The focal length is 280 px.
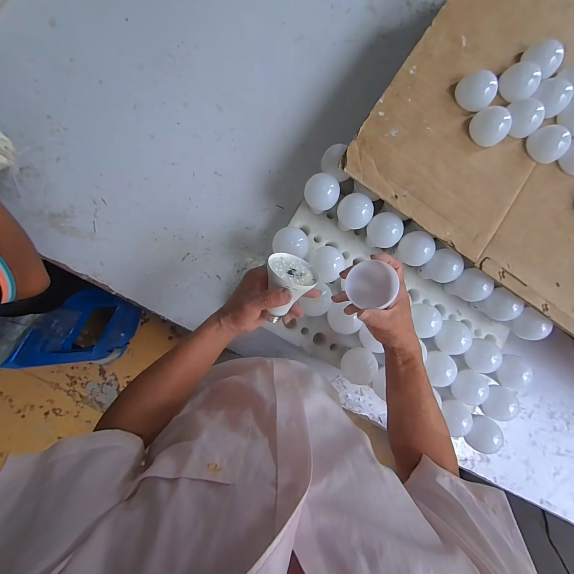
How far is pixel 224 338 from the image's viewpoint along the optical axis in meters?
0.374

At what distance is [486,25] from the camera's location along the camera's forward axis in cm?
53.1

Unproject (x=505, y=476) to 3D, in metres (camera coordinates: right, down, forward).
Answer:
(0.550, 0.477, 0.705)

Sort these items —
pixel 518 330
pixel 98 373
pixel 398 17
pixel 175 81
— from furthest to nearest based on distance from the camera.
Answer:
pixel 98 373 → pixel 398 17 → pixel 175 81 → pixel 518 330

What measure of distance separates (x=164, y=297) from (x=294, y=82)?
1.992 ft

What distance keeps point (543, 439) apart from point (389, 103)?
89.1 cm

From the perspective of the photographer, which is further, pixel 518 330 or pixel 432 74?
pixel 518 330

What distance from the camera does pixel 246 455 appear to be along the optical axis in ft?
0.861

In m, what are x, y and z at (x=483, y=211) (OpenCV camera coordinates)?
(0.362, -0.139, 0.516)

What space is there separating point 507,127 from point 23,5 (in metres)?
1.017

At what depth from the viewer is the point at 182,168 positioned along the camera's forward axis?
638 millimetres

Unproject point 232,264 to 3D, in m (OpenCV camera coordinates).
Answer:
(-0.123, -0.050, 0.638)

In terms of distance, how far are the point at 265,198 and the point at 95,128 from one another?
397 mm

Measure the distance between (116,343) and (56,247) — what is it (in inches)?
25.97

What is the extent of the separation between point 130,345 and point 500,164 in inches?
57.20

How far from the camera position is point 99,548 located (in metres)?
0.196

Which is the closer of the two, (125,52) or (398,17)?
(125,52)

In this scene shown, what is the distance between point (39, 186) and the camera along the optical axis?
0.590 metres

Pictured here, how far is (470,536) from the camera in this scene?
0.279 metres

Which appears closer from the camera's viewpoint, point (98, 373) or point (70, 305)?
point (70, 305)

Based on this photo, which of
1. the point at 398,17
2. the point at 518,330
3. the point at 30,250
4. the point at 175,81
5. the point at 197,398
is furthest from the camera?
the point at 398,17

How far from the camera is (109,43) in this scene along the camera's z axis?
2.080ft

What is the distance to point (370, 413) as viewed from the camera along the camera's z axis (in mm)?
657
